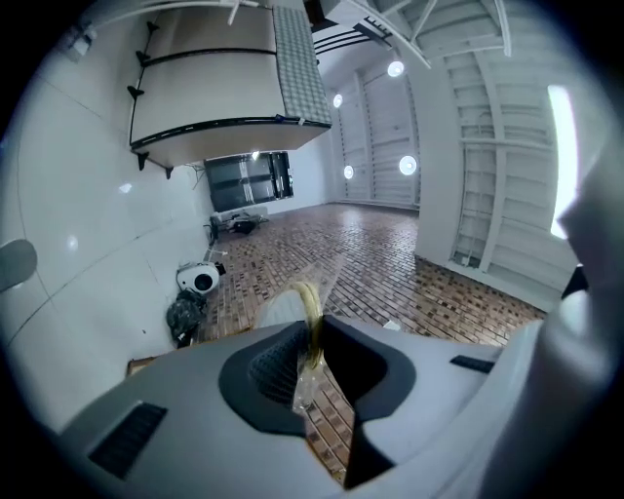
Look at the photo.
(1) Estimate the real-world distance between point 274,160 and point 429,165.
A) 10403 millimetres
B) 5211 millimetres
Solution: B
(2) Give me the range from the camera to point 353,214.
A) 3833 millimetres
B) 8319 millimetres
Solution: A
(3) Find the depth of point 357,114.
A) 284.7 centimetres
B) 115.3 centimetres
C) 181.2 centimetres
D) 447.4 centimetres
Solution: D
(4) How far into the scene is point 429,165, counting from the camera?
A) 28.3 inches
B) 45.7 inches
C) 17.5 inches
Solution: B
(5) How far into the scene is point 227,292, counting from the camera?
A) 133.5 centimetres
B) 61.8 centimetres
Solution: A
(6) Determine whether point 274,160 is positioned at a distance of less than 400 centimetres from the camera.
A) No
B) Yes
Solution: A
